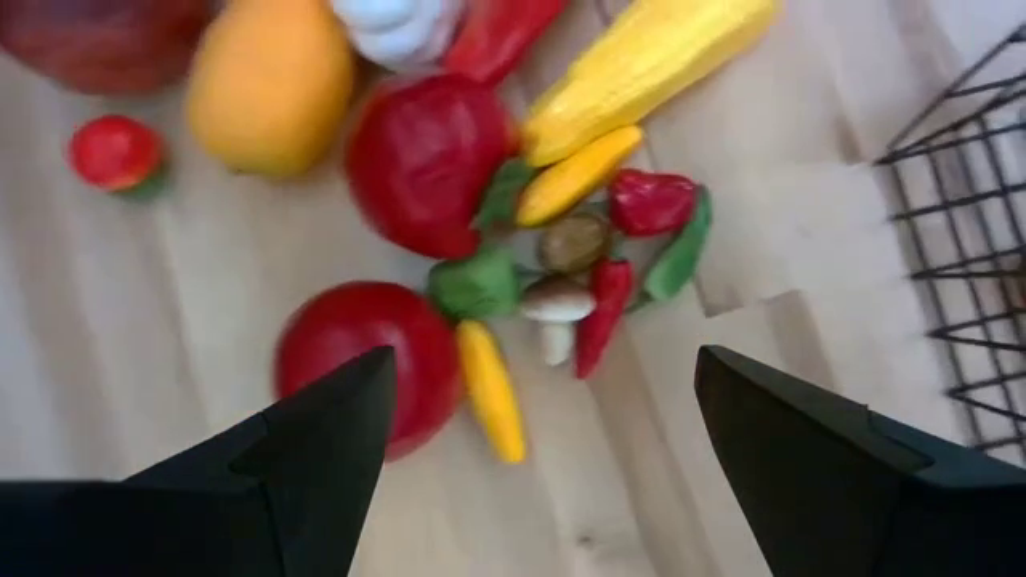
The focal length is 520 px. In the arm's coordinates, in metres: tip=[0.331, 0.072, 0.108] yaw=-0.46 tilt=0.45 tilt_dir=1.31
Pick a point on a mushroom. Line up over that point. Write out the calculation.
Mushroom: pixel (557, 303)
Where the gripper would land: (561, 350)
Offset right in the image ≈ -0.001 m
Offset up in the image ≈ 0.018 m
Image right, in the arm's axes = (cos(yaw), sin(yaw)) = (cos(-0.46), sin(-0.46)) = (0.896, -0.444)
Image up, in the arm's axes = (-sin(yaw), cos(yaw)) = (0.444, 0.896)
Move = offset right * image right + offset up * image up = -0.001 * (0.896, -0.444) + 0.018 * (0.444, 0.896) = (0.007, 0.017) m
Goal = tip + move = (0.331, 0.072) + (0.007, 0.017) = (0.338, 0.089) m
Length of the move = sqrt(0.007^2 + 0.017^2) = 0.018 m
Lined up before the move (within 0.02 m)? 0.018 < 0.02, so yes
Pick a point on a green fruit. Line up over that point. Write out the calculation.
Green fruit: pixel (472, 282)
Where the gripper would land: (561, 350)
Offset right in the image ≈ -0.033 m
Offset up in the image ≈ 0.026 m
Image right, in the arm's axes = (cos(yaw), sin(yaw)) = (cos(-0.46), sin(-0.46)) = (0.896, -0.444)
Image up, in the arm's axes = (-sin(yaw), cos(yaw)) = (0.444, 0.896)
Move = offset right * image right + offset up * image up = -0.033 * (0.896, -0.444) + 0.026 * (0.444, 0.896) = (-0.018, 0.038) m
Goal = tip + move = (0.331, 0.072) + (-0.018, 0.038) = (0.313, 0.110) m
Length of the move = sqrt((-0.018)^2 + 0.038^2) = 0.042 m
Lined up before the move (within 0.02 m)? 0.042 >= 0.02, so no
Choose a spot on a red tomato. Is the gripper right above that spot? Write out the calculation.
Red tomato: pixel (116, 146)
Where the gripper would land: (561, 350)
Offset right in the image ≈ -0.183 m
Offset up in the image ≈ 0.083 m
Image right, in the arm's axes = (cos(yaw), sin(yaw)) = (cos(-0.46), sin(-0.46)) = (0.896, -0.444)
Image up, in the arm's axes = (-sin(yaw), cos(yaw)) = (0.444, 0.896)
Move = offset right * image right + offset up * image up = -0.183 * (0.896, -0.444) + 0.083 * (0.444, 0.896) = (-0.127, 0.156) m
Goal = tip + move = (0.331, 0.072) + (-0.127, 0.156) = (0.204, 0.228) m
Length of the move = sqrt((-0.127)^2 + 0.156^2) = 0.201 m
Lined up (within 0.02 m)? 0.201 >= 0.02, so no
